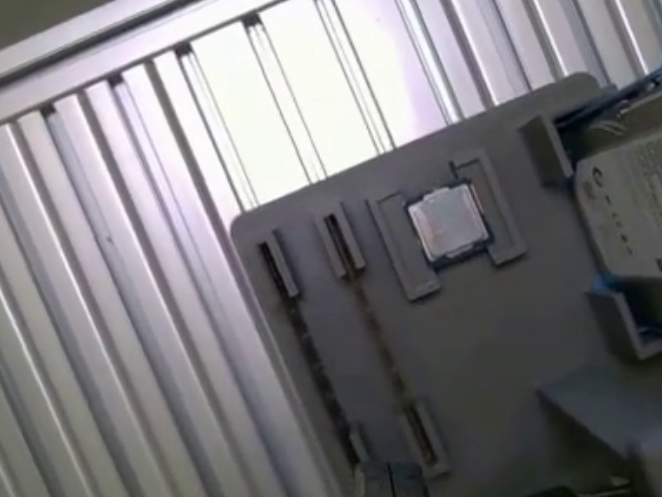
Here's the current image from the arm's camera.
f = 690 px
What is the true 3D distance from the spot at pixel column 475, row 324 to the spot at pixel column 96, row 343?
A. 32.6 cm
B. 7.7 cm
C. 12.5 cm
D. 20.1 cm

D

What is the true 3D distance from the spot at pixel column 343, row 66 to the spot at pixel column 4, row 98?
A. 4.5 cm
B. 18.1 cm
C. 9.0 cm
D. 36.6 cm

B

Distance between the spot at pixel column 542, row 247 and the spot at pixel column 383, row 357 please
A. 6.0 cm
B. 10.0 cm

B

